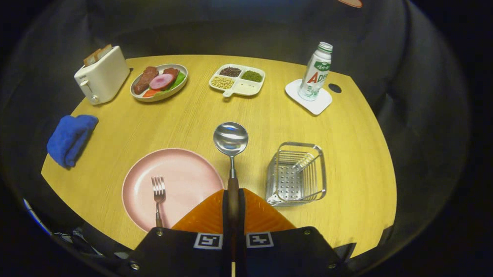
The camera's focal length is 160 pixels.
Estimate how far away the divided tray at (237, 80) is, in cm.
52.7
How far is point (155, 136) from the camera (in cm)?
35.8
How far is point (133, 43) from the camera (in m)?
0.612
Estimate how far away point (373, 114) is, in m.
0.434
